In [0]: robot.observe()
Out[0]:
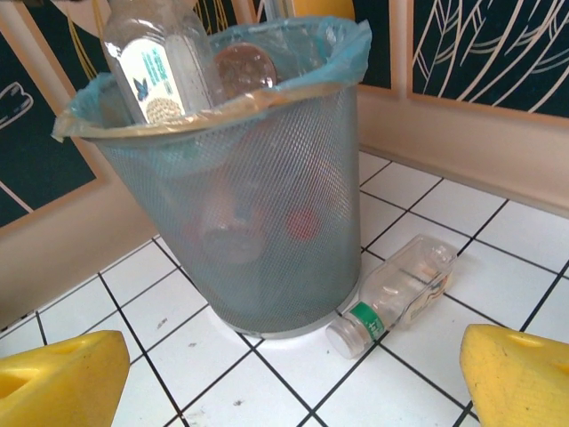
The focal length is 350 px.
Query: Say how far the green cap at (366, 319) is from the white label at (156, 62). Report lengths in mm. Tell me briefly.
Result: Somewhere around 291 mm.
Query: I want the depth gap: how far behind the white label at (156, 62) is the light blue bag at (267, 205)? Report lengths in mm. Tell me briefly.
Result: Looks like 62 mm.
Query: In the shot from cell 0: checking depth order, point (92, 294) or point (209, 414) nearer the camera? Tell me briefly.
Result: Point (209, 414) sits closer.
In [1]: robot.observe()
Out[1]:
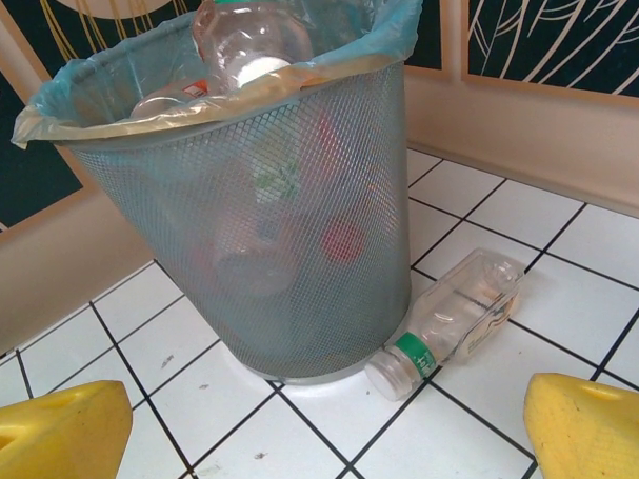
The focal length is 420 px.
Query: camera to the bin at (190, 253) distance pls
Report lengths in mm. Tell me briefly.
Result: 268 mm.
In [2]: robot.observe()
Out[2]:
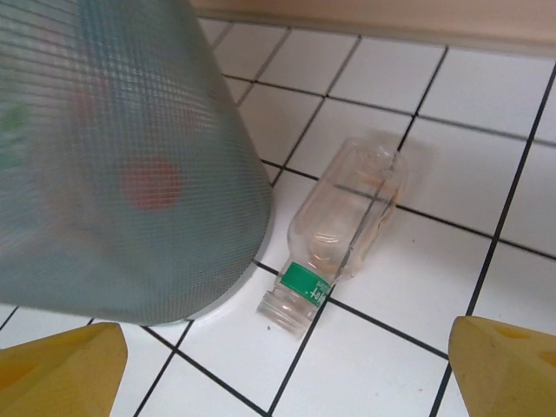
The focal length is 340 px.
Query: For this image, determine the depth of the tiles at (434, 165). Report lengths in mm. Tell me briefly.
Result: It's about 310 mm away.
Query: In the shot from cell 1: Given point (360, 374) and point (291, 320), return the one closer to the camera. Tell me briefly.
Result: Pretty sure it's point (291, 320).
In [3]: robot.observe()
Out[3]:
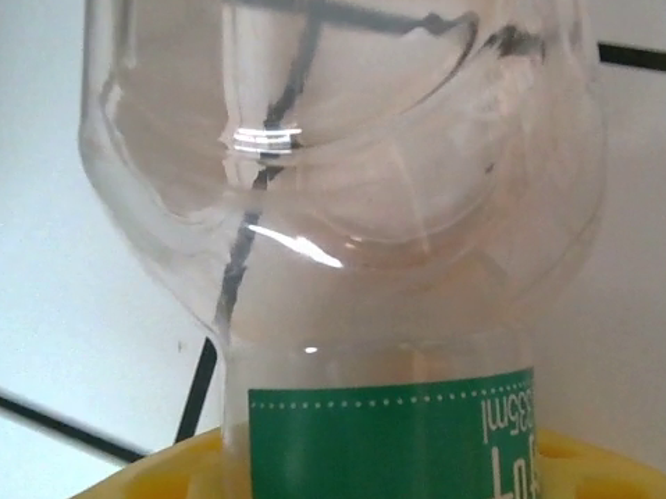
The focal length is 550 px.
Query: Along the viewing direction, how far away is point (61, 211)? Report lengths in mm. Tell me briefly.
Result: The camera is 127 mm from point (61, 211).
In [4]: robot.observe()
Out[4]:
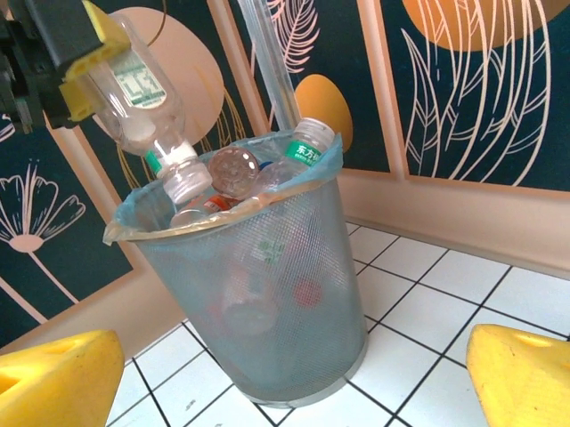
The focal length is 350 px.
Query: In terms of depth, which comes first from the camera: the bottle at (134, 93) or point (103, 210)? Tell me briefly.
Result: The nearer one is the bottle at (134, 93).
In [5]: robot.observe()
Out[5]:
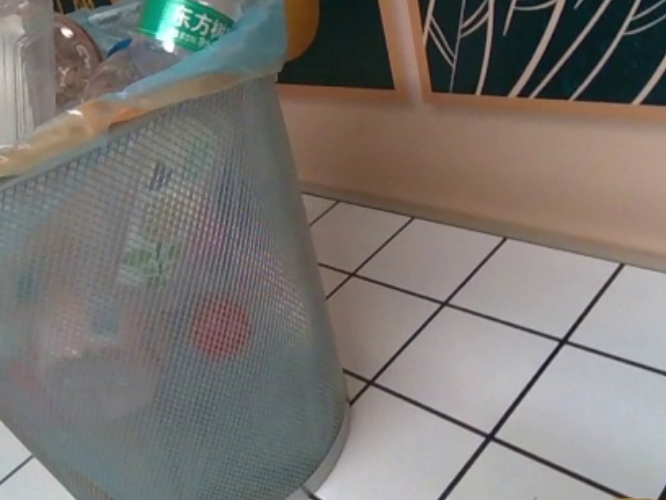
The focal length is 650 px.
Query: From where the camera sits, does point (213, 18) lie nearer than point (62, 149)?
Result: no
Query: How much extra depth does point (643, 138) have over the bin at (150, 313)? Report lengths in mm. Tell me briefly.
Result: Point (643, 138) is farther by 229 mm.
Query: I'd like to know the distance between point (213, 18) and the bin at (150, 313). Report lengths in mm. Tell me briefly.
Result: I get 130 mm.
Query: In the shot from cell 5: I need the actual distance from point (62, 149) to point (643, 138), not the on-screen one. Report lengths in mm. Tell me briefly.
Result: 439 mm
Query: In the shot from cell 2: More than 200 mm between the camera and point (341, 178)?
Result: yes
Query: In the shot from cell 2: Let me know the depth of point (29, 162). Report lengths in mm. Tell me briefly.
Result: Around 126 mm.
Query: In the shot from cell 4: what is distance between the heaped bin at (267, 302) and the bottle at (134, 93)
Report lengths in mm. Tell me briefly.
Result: Just about 220 mm.
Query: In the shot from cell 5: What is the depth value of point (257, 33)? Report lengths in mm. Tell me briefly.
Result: Point (257, 33) sits about 281 mm away.
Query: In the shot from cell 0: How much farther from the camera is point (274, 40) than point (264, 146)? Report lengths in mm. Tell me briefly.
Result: 151 mm.
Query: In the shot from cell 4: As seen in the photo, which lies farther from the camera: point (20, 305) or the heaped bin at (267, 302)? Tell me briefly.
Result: It would be point (20, 305).
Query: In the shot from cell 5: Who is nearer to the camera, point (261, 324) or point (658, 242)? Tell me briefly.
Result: Closer: point (261, 324)
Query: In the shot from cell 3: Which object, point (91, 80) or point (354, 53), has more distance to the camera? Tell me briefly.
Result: It would be point (91, 80).
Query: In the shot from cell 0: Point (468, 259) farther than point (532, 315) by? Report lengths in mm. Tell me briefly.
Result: That's about 71 mm.
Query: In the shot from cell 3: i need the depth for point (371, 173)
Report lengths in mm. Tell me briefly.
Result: The camera is 103 mm from point (371, 173).
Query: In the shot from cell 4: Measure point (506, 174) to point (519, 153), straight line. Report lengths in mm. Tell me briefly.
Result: Straight line: 39 mm.
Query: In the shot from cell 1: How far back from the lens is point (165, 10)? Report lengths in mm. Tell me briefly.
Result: Roughly 559 mm from the viewpoint.
